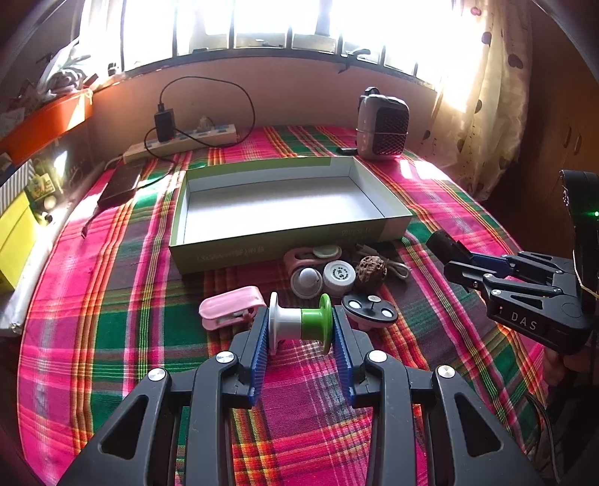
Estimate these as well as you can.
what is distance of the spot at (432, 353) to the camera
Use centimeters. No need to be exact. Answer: 16 centimeters
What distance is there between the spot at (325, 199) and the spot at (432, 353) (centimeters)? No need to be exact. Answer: 22 centimeters
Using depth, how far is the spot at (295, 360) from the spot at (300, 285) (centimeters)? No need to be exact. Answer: 6 centimeters
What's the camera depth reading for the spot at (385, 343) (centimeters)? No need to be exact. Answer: 16 centimeters
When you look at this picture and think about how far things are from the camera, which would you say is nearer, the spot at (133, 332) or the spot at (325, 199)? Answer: the spot at (133, 332)
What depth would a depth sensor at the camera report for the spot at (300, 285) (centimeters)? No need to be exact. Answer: 18 centimeters
